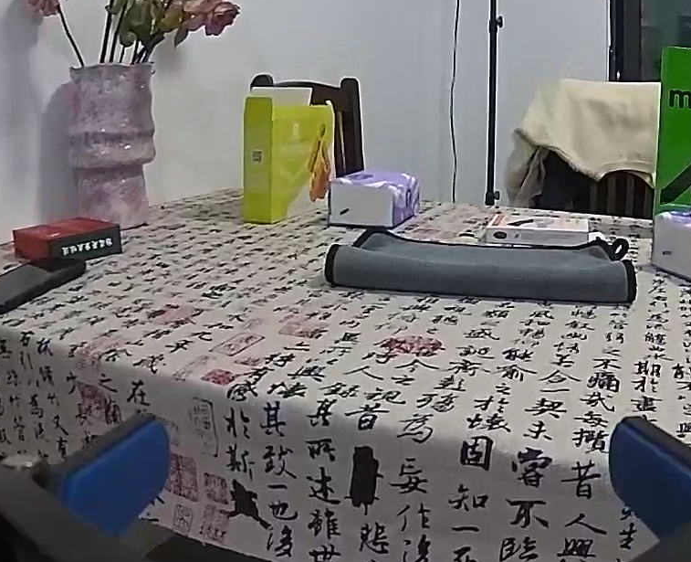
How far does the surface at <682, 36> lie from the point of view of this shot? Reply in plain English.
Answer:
Roughly 7.0 ft from the viewpoint.
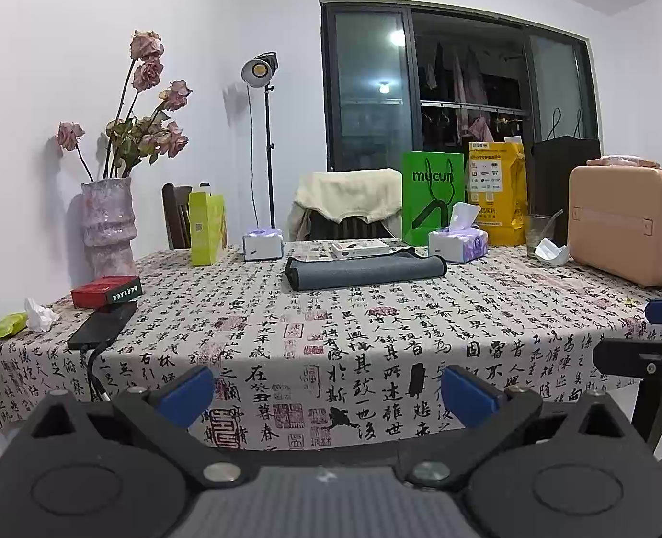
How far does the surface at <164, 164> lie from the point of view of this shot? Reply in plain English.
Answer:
Roughly 4.0 ft from the viewpoint.
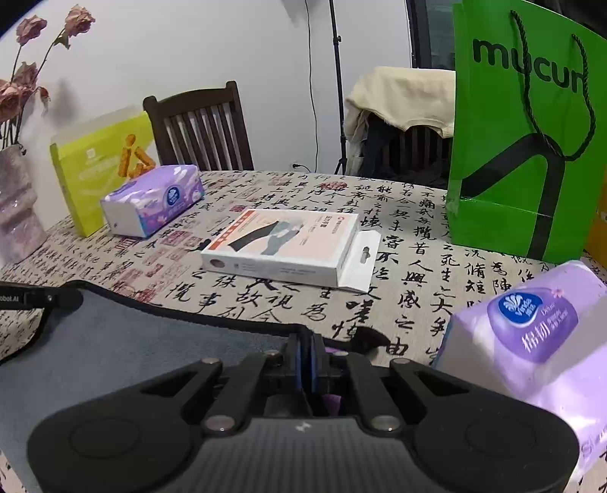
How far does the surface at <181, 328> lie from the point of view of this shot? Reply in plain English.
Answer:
Roughly 0.6 ft from the viewpoint.
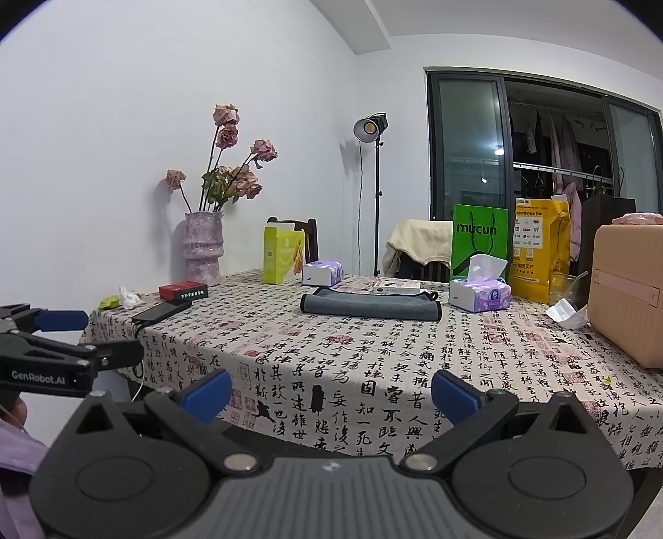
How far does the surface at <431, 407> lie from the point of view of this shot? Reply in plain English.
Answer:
Roughly 1.1 ft from the viewpoint.
